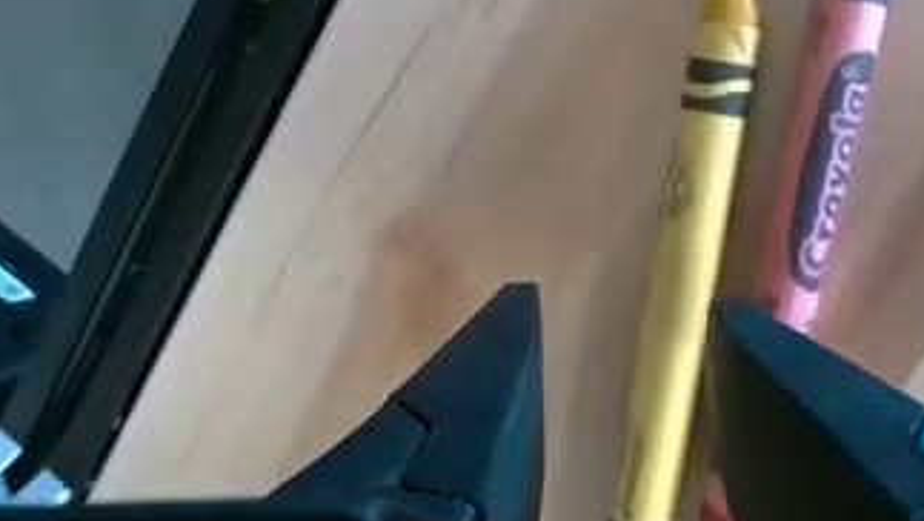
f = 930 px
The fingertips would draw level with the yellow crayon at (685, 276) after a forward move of 0.5 inches.
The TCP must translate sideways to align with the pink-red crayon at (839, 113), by 0.9 inches right.
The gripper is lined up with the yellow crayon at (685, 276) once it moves 0.2 inches right and 0.0 inches up.
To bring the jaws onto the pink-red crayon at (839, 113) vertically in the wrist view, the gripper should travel 0.9 inches up.
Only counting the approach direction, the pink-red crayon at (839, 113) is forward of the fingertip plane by 0.6 inches.
